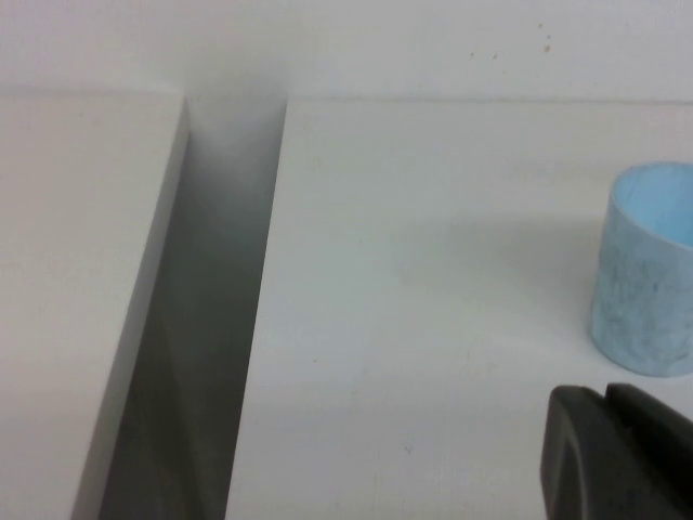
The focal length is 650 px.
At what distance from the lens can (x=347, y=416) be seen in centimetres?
31.3

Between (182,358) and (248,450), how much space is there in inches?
19.63

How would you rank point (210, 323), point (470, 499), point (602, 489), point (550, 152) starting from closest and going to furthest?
point (602, 489), point (470, 499), point (550, 152), point (210, 323)

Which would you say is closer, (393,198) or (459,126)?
(393,198)

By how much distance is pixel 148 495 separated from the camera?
0.770m

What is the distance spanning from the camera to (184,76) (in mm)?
570

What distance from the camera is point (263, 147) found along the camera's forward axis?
0.609 m

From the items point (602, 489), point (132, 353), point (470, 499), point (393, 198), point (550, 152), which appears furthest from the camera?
point (550, 152)

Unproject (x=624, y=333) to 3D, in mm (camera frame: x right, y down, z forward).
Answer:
(135, 31, 315)

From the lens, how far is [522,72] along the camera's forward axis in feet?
1.846

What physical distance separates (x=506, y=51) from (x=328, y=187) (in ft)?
0.686

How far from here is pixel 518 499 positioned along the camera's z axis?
0.918 feet

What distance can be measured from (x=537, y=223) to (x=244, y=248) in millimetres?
332

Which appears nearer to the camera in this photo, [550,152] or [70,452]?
[70,452]

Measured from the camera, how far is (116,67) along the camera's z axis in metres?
0.567

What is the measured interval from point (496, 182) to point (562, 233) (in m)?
0.070

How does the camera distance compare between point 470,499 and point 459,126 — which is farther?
point 459,126

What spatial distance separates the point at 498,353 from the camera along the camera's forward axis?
13.63 inches

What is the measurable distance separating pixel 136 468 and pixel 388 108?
0.484 meters

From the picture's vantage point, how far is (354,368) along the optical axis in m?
0.336

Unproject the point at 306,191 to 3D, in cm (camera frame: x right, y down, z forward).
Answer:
(-2.5, -5.5, 46.5)

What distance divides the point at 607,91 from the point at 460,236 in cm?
25.0

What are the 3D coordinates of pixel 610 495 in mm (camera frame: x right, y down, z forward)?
(31, 27, 77)
